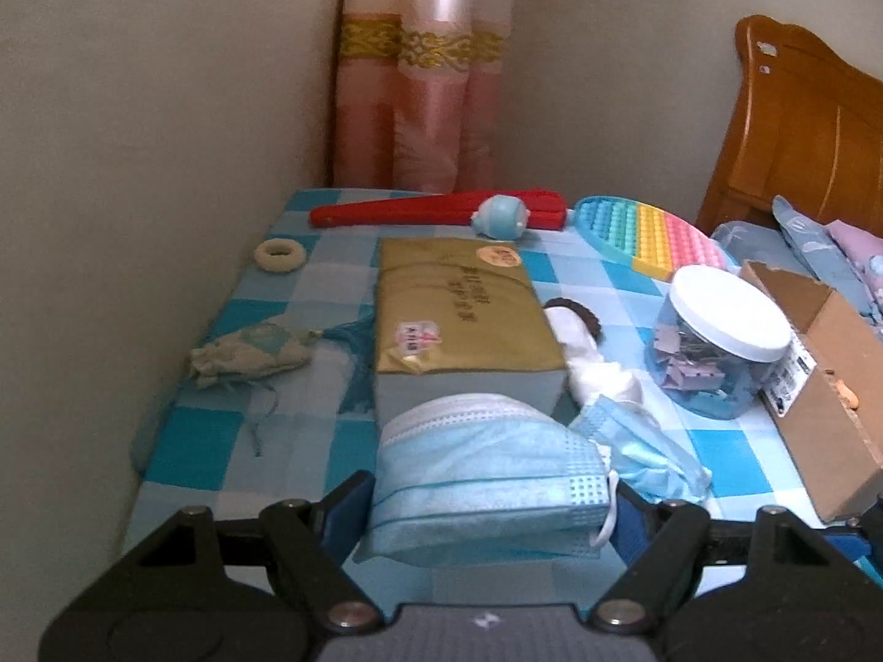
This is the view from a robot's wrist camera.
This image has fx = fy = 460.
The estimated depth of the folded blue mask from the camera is 12 centimeters.
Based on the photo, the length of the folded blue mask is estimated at 7 centimeters.
